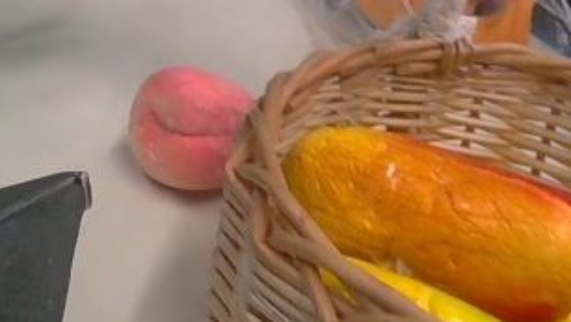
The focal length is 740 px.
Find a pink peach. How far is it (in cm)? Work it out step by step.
Pixel: (188, 110)
Opposite edges: (163, 184), (203, 72)
Size in pixels = √((203 − 163)² + (184 − 72)²) = 119 px
Physical size ≈ 5.7 cm
Distance = focal length × physical size ÷ size in pixels = 740 × 5.7 ÷ 119 = 35.4 cm
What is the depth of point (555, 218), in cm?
22.4
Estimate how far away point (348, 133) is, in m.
0.251
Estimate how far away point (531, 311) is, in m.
0.218
